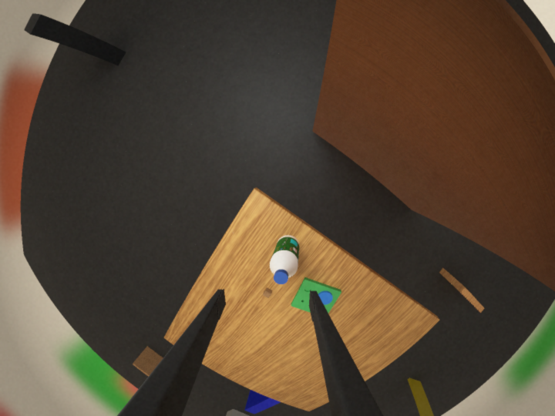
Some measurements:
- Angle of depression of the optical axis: 77°
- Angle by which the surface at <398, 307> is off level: 0°
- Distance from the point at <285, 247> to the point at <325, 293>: 0.223 m
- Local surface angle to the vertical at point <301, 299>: 89°
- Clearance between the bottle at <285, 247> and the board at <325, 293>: 0.080 m
